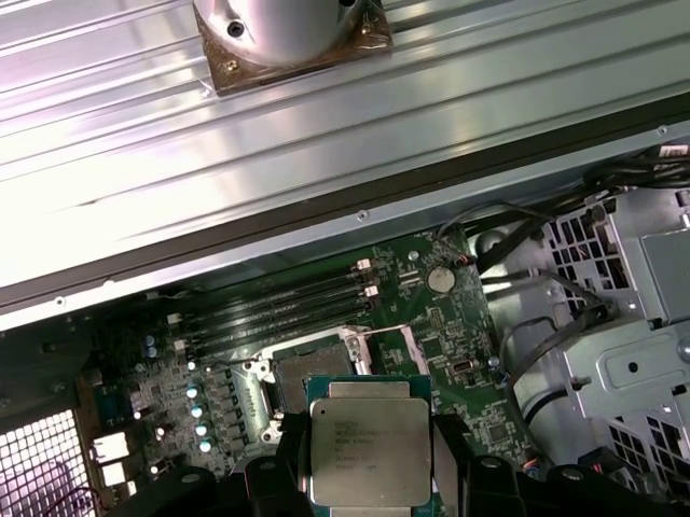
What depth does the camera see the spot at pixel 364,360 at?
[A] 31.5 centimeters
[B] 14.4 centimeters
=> A
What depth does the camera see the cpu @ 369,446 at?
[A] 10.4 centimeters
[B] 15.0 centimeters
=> B
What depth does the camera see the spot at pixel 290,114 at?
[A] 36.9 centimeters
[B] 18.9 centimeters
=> A
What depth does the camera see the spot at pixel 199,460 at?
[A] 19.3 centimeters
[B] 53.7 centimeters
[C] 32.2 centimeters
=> C
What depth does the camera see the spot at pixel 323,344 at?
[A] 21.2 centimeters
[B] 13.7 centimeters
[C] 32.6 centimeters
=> C
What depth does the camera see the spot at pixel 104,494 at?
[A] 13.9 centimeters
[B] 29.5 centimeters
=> B
